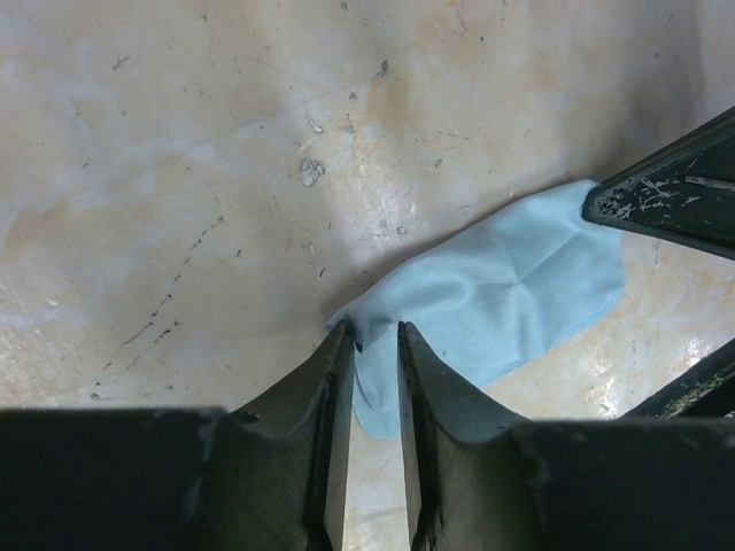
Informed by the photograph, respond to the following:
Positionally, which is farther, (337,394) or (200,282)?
(200,282)

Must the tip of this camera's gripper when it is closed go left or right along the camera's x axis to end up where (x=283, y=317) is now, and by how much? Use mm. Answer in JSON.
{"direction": "left", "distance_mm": 32}

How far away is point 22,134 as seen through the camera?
12.1cm

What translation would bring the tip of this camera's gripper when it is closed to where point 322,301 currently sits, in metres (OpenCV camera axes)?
(-0.019, -0.010, 0.009)

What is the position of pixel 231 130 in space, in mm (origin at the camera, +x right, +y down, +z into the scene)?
(-44, -46, 139)

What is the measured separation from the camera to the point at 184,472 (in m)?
0.033

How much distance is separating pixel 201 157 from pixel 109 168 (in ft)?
0.084

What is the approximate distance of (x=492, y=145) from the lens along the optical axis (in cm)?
17.2

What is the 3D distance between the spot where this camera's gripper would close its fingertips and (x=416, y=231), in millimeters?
42

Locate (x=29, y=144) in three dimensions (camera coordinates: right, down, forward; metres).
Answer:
(-0.094, -0.036, 0.122)

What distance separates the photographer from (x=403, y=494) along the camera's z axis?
183 mm

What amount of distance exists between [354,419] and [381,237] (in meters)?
0.069

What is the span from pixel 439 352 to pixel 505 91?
0.339ft

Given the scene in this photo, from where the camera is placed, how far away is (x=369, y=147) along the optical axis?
0.155 meters

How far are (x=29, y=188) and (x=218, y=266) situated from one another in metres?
0.055

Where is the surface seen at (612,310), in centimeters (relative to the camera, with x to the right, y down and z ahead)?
(11.2, 1.6, 20.8)

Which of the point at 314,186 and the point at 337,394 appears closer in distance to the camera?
the point at 337,394

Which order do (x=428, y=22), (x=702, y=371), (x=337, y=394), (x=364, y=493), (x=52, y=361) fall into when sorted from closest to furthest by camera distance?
1. (x=337, y=394)
2. (x=52, y=361)
3. (x=428, y=22)
4. (x=364, y=493)
5. (x=702, y=371)

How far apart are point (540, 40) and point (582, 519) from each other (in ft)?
0.612

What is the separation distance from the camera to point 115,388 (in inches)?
5.45

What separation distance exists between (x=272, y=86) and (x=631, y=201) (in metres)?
0.139

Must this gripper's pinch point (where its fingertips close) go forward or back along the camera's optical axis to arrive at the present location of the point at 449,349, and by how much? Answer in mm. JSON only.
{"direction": "forward", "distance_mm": 23}

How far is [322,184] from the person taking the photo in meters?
0.152

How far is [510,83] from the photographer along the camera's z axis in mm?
171

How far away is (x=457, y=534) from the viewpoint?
6.1 cm

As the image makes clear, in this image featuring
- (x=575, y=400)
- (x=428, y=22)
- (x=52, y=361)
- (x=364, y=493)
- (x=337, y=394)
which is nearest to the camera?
(x=337, y=394)

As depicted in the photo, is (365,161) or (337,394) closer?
(337,394)
